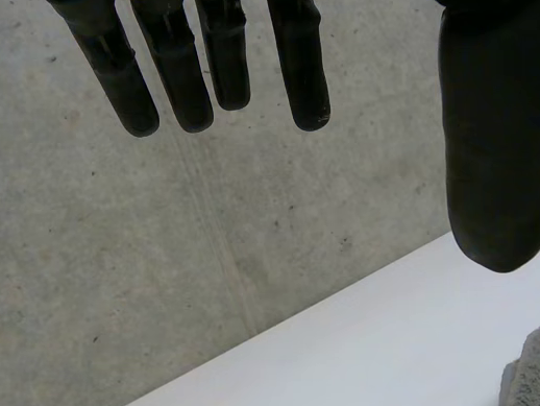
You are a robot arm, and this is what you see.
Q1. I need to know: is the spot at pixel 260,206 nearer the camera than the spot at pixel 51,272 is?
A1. no

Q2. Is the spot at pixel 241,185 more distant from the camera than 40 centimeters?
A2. yes

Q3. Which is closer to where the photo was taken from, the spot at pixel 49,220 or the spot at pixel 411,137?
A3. the spot at pixel 49,220

